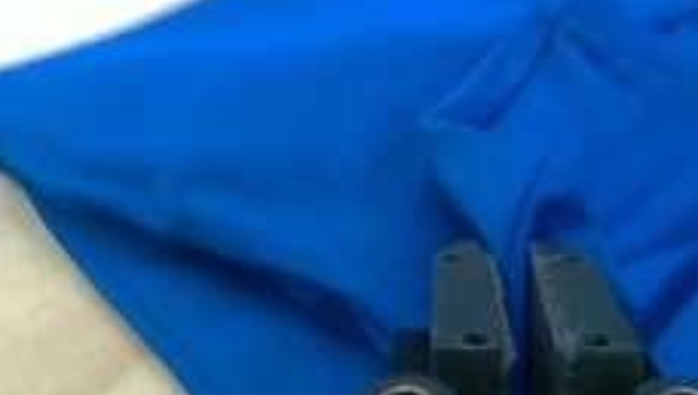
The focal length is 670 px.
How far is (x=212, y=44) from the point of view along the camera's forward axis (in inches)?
6.22

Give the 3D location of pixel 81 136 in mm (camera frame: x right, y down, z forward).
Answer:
(-49, -11, 134)

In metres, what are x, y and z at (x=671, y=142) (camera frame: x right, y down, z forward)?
(0.065, -0.011, 0.127)

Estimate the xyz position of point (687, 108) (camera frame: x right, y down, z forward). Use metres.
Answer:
(0.072, -0.019, 0.135)

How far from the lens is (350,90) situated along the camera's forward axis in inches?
5.51

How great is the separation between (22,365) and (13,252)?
0.081 feet

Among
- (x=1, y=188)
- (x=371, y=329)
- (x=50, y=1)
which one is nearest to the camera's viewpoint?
(x=371, y=329)

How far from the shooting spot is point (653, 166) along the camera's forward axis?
0.399 ft

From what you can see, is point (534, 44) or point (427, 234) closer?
point (427, 234)

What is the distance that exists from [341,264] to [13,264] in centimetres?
7.4

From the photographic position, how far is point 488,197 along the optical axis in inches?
4.24

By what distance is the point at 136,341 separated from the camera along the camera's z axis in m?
0.12

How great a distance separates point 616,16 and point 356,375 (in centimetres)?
11.2

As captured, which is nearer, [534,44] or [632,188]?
[632,188]

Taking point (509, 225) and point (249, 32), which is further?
point (249, 32)

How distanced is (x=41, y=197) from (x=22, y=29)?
0.248 ft

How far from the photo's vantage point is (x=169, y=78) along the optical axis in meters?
0.15

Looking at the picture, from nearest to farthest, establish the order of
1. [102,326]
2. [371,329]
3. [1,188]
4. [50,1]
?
[371,329] → [102,326] → [1,188] → [50,1]

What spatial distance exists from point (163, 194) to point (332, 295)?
0.04 m

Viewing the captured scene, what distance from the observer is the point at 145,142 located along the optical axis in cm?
13.1

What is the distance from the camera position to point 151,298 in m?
0.11

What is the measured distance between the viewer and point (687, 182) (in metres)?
0.12
